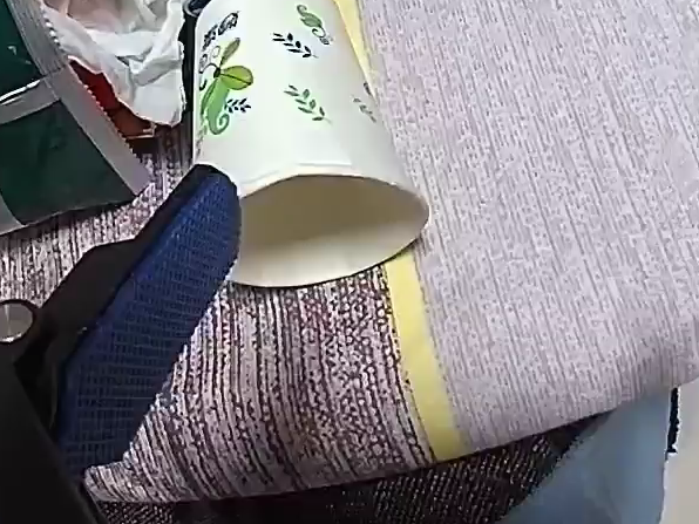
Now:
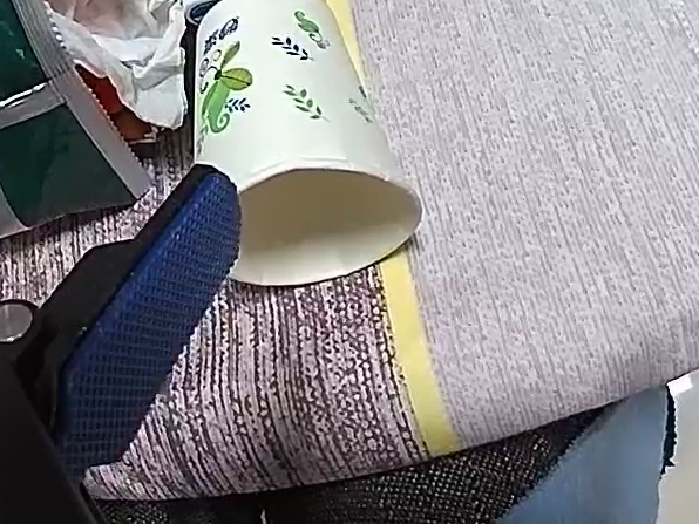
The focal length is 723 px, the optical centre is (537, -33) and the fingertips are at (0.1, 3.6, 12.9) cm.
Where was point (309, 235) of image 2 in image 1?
[312, 236]
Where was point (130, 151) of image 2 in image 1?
[128, 147]
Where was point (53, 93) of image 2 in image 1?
[47, 90]
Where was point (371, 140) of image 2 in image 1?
[376, 141]
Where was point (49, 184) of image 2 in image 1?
[46, 182]
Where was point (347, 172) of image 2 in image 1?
[352, 178]
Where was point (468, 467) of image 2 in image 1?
[473, 472]
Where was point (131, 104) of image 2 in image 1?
[129, 102]
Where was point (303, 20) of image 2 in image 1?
[305, 14]
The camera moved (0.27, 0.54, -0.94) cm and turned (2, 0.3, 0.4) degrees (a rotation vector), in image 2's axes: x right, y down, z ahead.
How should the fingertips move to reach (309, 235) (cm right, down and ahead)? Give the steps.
In image 1: (312, 236)
Lens distortion: large, but it mostly cancels out here
Without the rotation = (312, 236) rotated by (-2, -0.3, -0.4) degrees = (307, 267)
Disparity in y = 267 − 235 = 32 px
Pixels from centre = 267 − (-33) = 300 px
Depth = (focal length × move down − pixels from centre × move ahead) ÷ disparity = (723 × 0.54 − 300 × (-0.94)) ÷ 32 = (390.42 − (-282)) ÷ 32 = 672.42 ÷ 32 = 21.0 cm
Right of the camera ≈ -7.2 cm
Down from the camera ≈ 8.5 cm
Offset = (right, down, depth) − fingertips = (-7.2, 8.5, 21.0) − (0.1, 3.6, 12.9) = (-7.3, 4.9, 8.1) cm
Between the fingers? no
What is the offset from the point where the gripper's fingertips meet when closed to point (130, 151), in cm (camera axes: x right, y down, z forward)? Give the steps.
In image 1: (128, 147)
Lens distortion: large, but it mostly cancels out here
Without the rotation = (128, 147) rotated by (-2, -0.3, -0.4) degrees = (120, 178)
Disparity in y = 178 − 151 = 27 px
Pixels from centre = 178 − (-33) = 211 px
Depth = (focal length × move down − pixels from centre × move ahead) ÷ disparity = (723 × 0.54 − 211 × (-0.94)) ÷ 27 = (390.42 − (-198.34)) ÷ 27 = 588.76 ÷ 27 = 21.8 cm
Right of the camera ≈ -14.2 cm
Down from the camera ≈ 6.4 cm
Offset = (right, down, depth) − fingertips = (-14.2, 6.4, 21.8) − (0.1, 3.6, 12.9) = (-14.3, 2.8, 8.9) cm
Between the fingers? no
